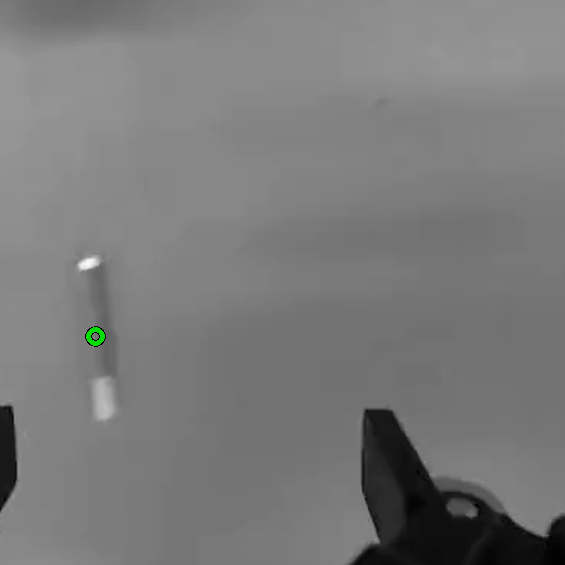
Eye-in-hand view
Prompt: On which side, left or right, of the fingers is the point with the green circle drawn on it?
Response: left

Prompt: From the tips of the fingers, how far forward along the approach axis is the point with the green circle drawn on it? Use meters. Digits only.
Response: 0.300

